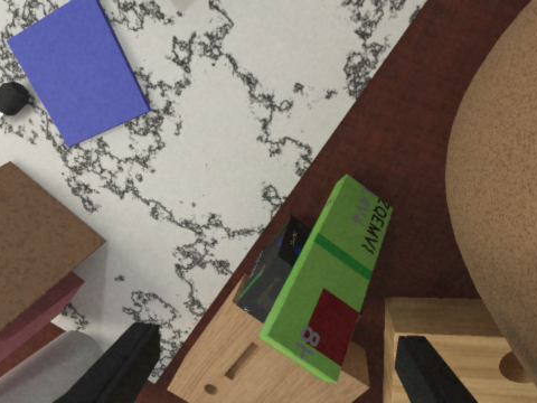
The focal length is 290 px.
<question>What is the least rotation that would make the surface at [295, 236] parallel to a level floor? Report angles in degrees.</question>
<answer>90 deg.</answer>
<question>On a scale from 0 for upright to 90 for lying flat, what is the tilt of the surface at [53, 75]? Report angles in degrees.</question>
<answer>90 deg.</answer>
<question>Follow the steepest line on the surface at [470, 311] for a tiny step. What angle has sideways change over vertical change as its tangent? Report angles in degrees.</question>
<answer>0 deg.</answer>
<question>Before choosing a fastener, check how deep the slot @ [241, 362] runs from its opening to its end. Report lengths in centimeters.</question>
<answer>0.8 cm.</answer>
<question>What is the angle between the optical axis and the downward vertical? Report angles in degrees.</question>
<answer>24 deg.</answer>
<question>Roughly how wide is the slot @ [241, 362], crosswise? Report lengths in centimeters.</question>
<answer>0.9 cm.</answer>
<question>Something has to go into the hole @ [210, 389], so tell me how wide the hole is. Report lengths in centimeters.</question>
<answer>1.3 cm.</answer>
